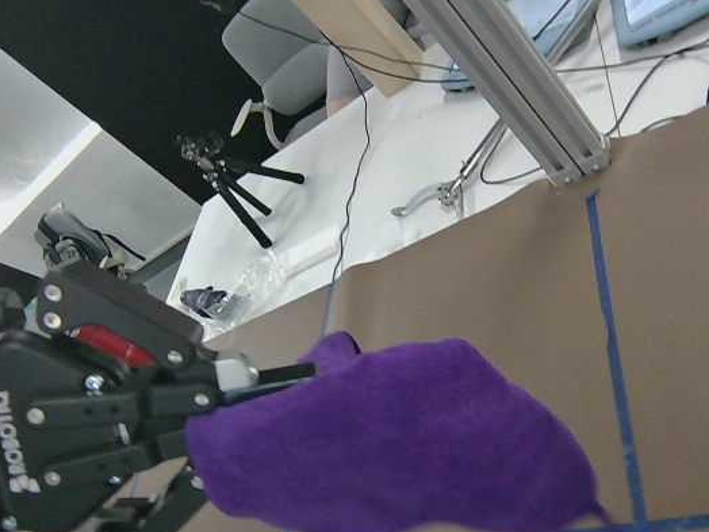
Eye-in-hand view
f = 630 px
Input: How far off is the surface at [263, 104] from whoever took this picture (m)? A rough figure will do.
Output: Approx. 2.5 metres.
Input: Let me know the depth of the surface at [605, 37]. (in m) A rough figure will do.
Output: Approx. 1.0 metres.
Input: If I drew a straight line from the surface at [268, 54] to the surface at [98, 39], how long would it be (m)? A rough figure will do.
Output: Approx. 0.8 metres.
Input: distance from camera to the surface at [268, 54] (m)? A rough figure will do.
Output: Approx. 2.4 metres.
